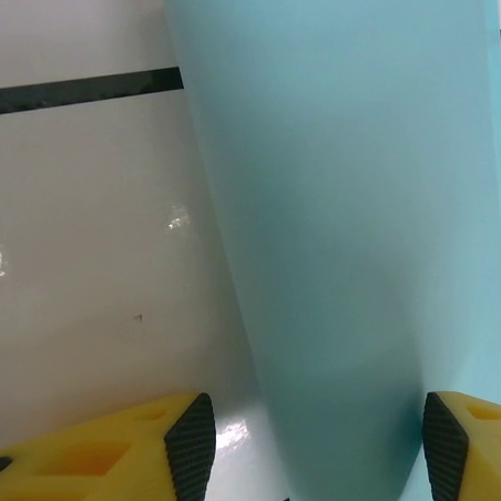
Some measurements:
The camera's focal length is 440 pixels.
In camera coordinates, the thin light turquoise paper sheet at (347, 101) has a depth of 96mm.
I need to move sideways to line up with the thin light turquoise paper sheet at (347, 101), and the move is 6mm to the right.
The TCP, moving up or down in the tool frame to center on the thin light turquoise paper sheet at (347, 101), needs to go 59mm up.
